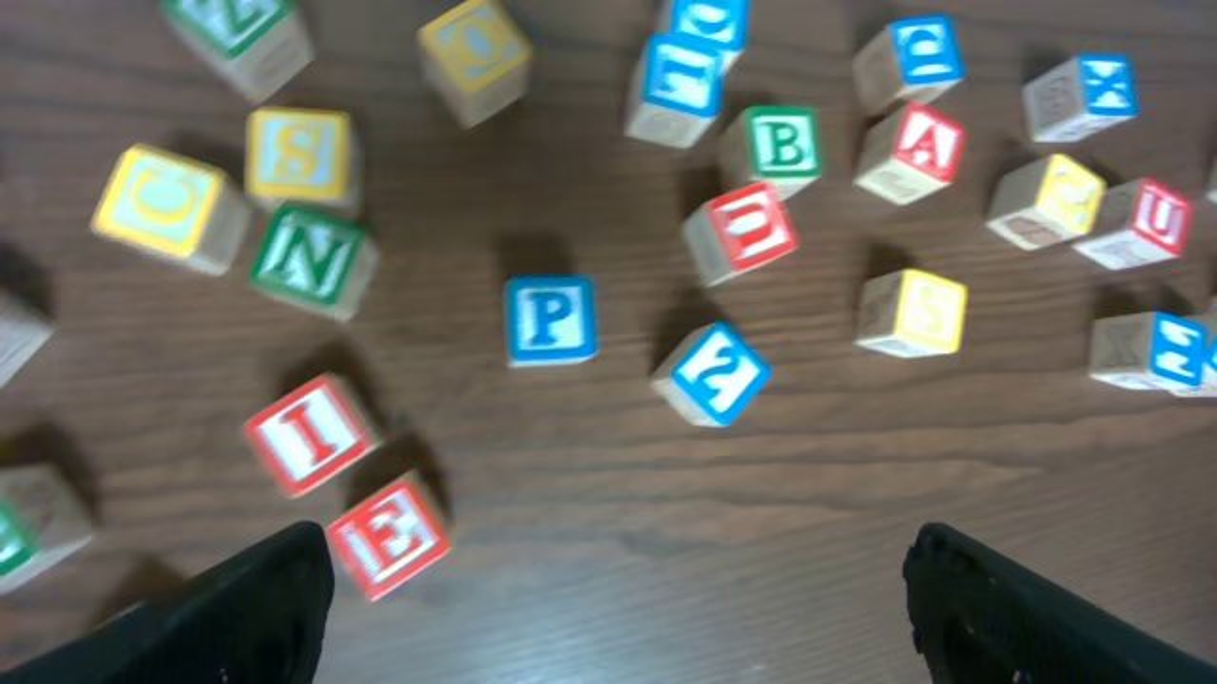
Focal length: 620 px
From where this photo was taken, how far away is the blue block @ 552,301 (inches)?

8.7 inches

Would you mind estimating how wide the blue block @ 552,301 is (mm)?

32 millimeters

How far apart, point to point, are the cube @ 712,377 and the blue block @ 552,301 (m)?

0.065 meters

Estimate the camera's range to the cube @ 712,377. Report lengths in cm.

23.0 centimeters

